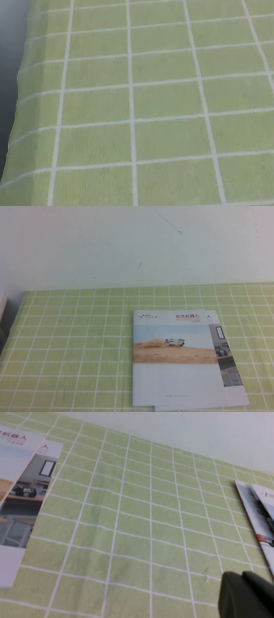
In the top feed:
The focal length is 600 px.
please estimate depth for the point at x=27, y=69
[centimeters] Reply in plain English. Looking through the camera, the point at x=27, y=69 is about 49.5 centimeters away.
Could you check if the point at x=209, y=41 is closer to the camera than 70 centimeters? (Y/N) Y
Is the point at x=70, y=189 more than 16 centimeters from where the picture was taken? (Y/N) Y
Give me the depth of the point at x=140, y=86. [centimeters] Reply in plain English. The distance from the camera to the point at x=140, y=86 is 45.0 centimeters.
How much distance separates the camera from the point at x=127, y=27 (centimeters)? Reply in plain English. Measured from the camera, the point at x=127, y=27 is 52.1 centimeters away.
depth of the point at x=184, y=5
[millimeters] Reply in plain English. From where the picture was taken, the point at x=184, y=5 is about 542 millimeters away.
